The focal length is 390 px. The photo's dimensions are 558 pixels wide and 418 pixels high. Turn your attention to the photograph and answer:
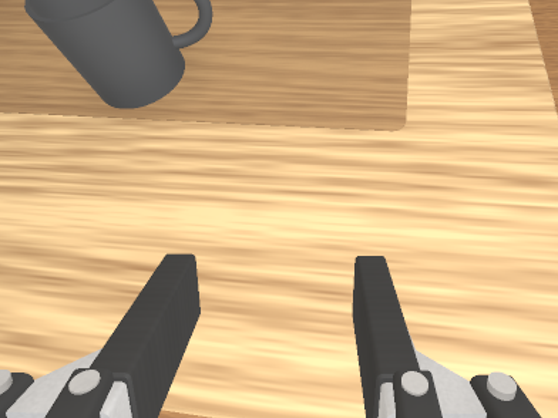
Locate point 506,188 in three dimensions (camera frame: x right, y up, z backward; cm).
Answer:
(12.9, 1.2, -21.0)

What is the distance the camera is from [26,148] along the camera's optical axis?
0.30 meters

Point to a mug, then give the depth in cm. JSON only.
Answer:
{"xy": [117, 30], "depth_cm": 24.3}

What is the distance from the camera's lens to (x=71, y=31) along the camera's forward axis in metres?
0.24

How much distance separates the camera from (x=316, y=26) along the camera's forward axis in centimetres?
30.0

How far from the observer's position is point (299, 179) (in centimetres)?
24.1

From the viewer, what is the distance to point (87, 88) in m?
0.32

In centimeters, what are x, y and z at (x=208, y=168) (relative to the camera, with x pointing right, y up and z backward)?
(-4.4, 2.8, -26.0)

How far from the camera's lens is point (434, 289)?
0.644 ft

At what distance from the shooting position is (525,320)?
0.18 m

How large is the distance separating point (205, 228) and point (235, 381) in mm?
84

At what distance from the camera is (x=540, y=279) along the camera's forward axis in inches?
7.35
